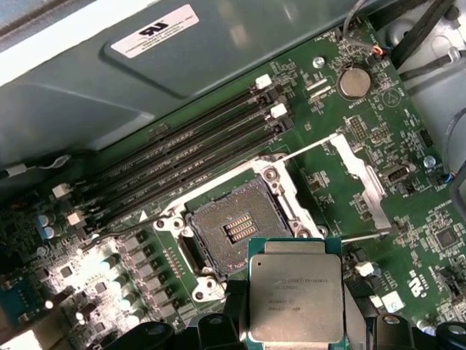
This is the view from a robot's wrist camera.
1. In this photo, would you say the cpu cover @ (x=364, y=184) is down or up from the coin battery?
Down.
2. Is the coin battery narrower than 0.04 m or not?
Yes.
